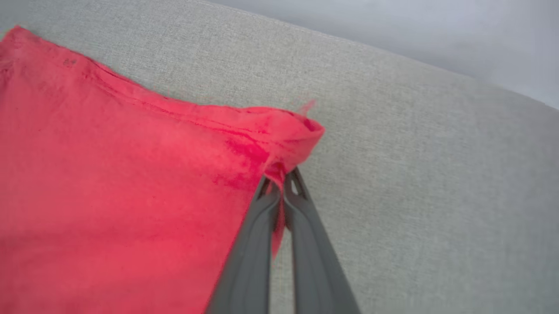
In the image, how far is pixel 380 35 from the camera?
0.31 meters

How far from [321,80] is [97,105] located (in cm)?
21.3

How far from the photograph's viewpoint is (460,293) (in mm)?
192

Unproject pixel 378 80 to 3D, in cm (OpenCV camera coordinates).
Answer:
(10.3, -7.7, 21.7)

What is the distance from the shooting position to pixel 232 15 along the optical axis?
0.22 meters

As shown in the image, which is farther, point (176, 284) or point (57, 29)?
point (57, 29)

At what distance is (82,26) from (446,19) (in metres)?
0.43

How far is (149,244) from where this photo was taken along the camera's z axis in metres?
0.17

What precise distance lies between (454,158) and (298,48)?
0.19 meters

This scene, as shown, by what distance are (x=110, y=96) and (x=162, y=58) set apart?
0.06 meters

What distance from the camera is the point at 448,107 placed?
21.8 centimetres

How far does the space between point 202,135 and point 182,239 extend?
0.289 feet

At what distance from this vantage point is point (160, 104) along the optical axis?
0.19 metres

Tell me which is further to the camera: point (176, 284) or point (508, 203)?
point (508, 203)

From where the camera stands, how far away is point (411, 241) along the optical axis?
7.58 inches

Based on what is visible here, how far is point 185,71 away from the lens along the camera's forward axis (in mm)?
202

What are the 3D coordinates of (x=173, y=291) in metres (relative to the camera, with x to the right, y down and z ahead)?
(-0.083, 0.109, 0.164)

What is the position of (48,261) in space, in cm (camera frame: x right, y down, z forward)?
(-18.9, 8.9, 16.3)

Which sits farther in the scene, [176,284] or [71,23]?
[71,23]

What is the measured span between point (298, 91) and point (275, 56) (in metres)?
0.04

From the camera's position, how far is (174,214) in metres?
0.18
